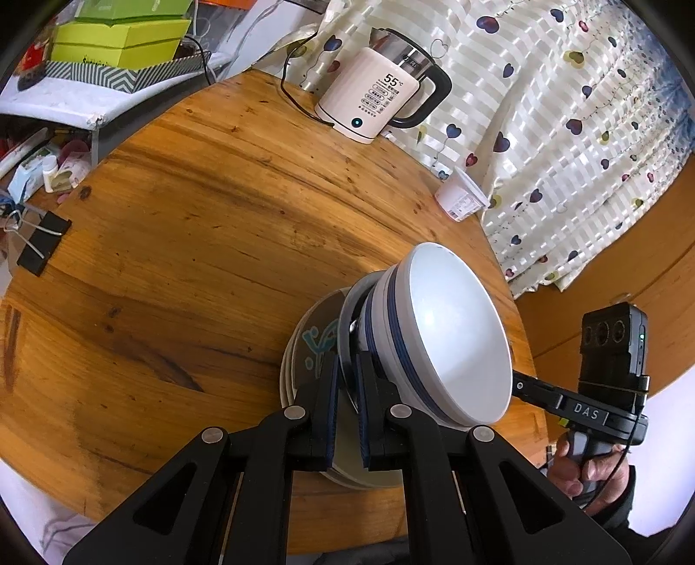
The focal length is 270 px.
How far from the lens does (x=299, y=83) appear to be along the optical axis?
0.501 m

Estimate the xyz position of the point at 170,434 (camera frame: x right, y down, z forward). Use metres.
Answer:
(-0.097, 0.079, 0.109)

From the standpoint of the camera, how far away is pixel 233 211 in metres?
0.211

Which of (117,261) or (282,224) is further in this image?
(282,224)

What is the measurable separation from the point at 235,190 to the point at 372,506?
29.2 cm

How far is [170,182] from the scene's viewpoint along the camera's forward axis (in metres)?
0.184

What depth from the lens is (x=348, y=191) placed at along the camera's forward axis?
0.339m

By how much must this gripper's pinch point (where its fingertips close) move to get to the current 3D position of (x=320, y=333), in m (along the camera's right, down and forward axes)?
(-0.015, -0.009, 0.031)

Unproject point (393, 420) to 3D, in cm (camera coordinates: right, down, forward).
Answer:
(1.4, 3.9, 7.2)

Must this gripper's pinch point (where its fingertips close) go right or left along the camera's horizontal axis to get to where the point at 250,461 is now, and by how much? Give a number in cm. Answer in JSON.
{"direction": "left", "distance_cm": 2.3}

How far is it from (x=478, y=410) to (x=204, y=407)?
0.150m

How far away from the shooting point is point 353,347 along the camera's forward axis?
5.19 inches

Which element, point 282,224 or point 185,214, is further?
point 282,224

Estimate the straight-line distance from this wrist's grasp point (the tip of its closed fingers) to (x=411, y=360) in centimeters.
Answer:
3.8

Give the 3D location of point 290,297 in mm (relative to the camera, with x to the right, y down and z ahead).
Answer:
(-43, 5, 205)

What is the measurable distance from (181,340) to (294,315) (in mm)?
86

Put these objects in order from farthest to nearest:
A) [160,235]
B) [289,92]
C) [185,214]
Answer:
[289,92] > [185,214] > [160,235]

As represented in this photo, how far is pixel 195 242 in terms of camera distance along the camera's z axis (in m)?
0.176

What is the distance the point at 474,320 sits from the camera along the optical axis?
161mm

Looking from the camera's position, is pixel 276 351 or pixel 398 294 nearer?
pixel 398 294

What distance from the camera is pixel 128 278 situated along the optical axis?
133 millimetres

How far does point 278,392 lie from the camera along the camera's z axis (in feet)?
0.531

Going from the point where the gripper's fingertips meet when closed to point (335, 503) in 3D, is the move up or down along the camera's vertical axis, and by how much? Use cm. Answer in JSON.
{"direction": "down", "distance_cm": 10.8}

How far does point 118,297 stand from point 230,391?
95 millimetres

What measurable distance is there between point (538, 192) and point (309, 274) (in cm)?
101.6

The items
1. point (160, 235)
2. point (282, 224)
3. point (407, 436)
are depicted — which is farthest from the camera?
point (282, 224)

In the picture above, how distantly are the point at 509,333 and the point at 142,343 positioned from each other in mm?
549
